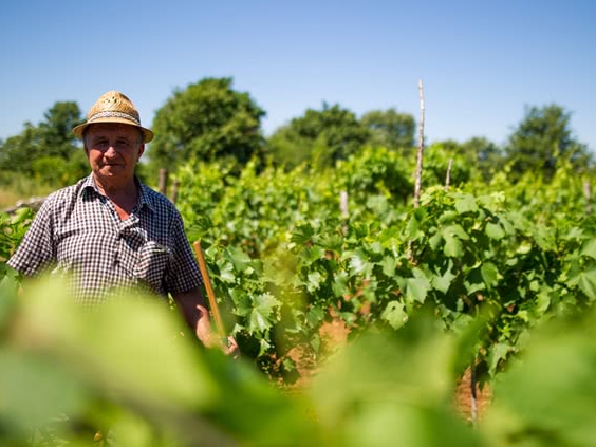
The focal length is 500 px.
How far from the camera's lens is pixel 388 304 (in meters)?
3.77

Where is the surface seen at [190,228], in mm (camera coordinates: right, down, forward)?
(-740, 36, 3523)

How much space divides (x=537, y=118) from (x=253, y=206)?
154 ft

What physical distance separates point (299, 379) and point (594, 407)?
17.6 feet

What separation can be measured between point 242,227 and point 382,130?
214 feet

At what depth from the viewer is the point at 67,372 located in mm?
279

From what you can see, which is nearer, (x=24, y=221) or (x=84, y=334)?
(x=84, y=334)

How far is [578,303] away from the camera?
152 inches

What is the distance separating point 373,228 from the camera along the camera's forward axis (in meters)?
4.30

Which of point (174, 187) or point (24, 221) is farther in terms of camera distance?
point (174, 187)

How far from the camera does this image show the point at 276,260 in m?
4.02

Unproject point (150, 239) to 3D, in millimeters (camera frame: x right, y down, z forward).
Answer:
(-745, 80, 2594)

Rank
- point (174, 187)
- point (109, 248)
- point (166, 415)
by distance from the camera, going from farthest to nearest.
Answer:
point (174, 187) > point (109, 248) > point (166, 415)

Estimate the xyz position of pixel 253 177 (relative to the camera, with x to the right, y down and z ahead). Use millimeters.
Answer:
(-906, -949, 10282)

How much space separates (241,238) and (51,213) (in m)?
5.26

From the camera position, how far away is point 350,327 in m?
4.07

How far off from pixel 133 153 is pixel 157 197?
0.27 metres

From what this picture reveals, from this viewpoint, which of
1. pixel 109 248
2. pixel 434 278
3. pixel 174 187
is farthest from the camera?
pixel 174 187

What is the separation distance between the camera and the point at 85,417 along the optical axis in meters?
0.34

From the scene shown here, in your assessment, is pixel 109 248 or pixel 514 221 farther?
pixel 514 221

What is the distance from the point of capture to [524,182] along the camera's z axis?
10103 millimetres

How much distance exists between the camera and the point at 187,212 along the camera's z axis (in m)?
7.44

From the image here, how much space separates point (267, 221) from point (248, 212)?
599mm
